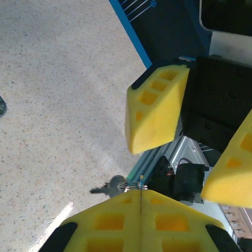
Question: In this picture, how far from the camera is the key at pixel (107, 186)?
1. 435 mm 2. 218 mm
Answer: 1.

Question: From this vantage point, how far off is the point at (211, 79)?
1. 141 mm 2. 84 mm
Answer: 1.

Question: Give me the range from the camera to the point at (129, 51).
1. 604 mm 2. 891 mm
Answer: 1.

Question: So how far away from us is the point at (145, 120) in this picture?
1. 110 mm 2. 236 mm 3. 52 mm 4. 24 mm
Answer: 1.

Question: What's the depth to the point at (113, 78)?
1. 868 mm 2. 318 mm 3. 525 mm 4. 193 mm
Answer: 3.

Question: Camera distance of the point at (104, 120)?
1. 474 mm 2. 74 mm 3. 137 mm 4. 255 mm
Answer: 1.

Question: How much distance lies between the point at (211, 79) and the key at pixel (107, 186), point to point?
1. 178 mm 2. 249 mm 3. 350 mm
Answer: 3.

